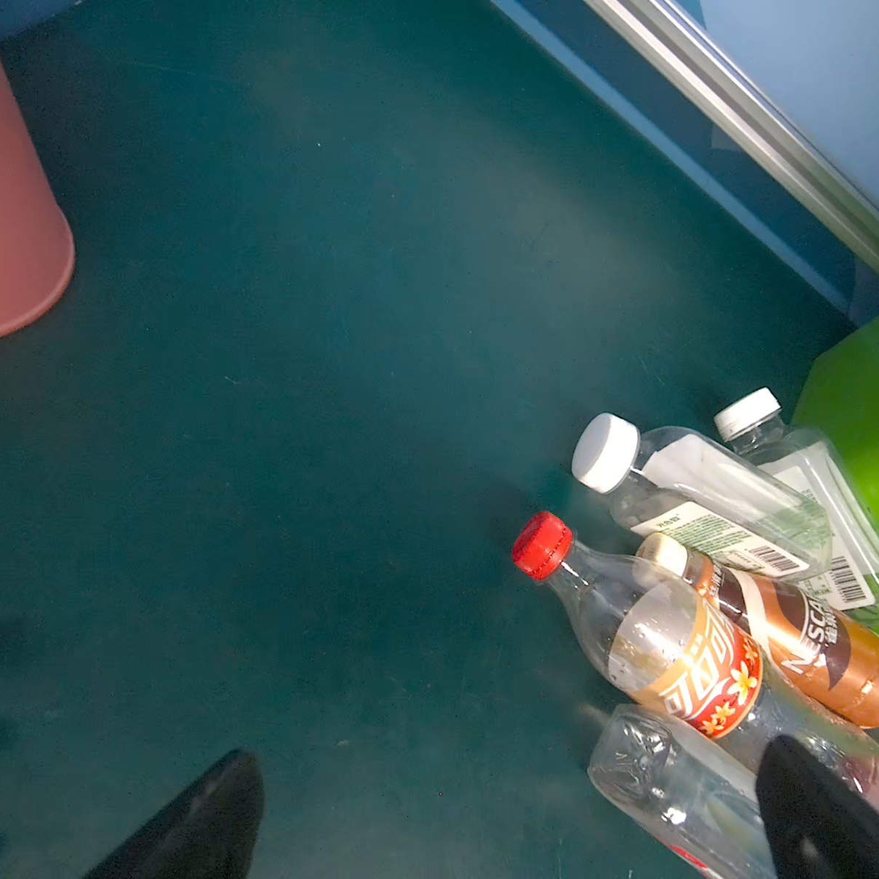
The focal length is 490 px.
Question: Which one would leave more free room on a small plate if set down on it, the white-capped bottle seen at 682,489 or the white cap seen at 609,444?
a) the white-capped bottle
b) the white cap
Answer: b

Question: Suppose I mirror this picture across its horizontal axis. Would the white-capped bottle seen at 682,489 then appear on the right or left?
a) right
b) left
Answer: a

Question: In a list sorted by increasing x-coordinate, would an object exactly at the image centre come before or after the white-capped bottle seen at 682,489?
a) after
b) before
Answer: b

